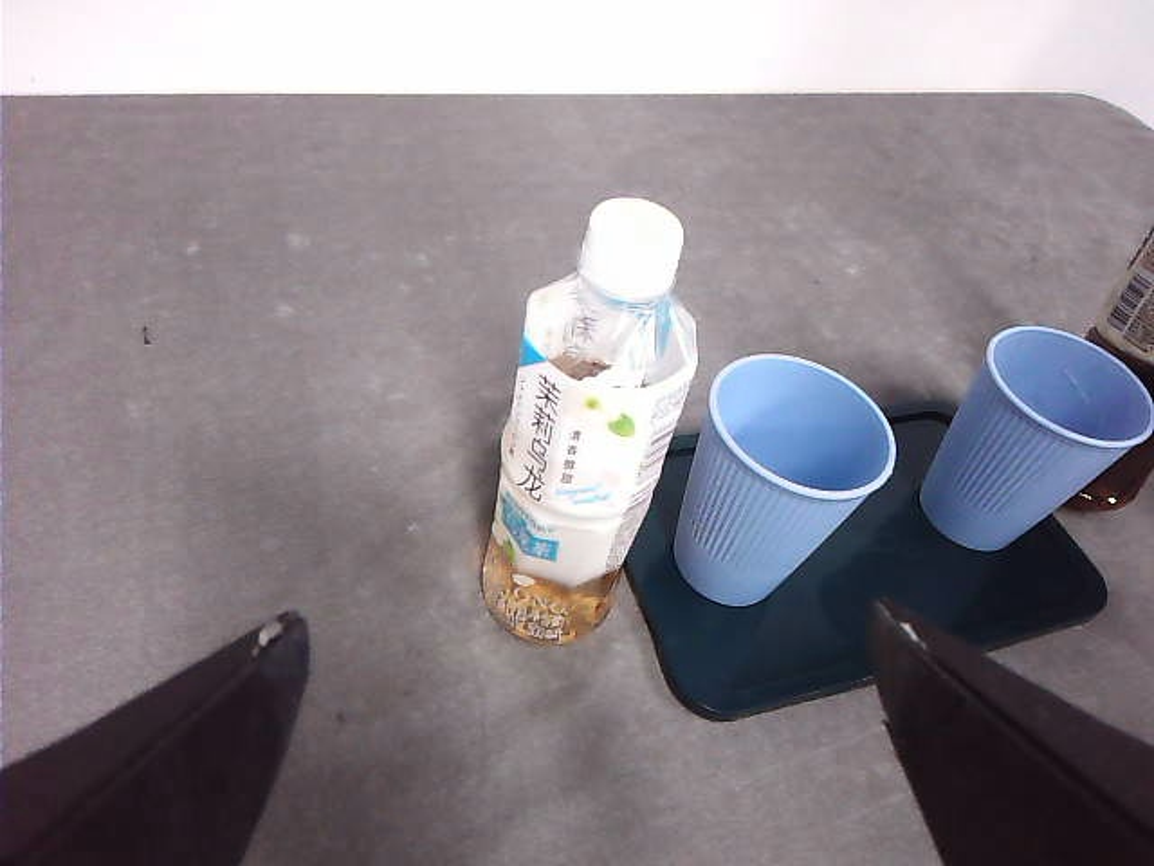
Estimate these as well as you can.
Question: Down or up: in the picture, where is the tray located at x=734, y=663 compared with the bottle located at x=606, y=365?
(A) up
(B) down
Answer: (B)

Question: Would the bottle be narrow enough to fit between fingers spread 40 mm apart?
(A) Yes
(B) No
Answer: (B)

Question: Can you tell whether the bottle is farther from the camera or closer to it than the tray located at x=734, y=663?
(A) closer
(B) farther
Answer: (A)

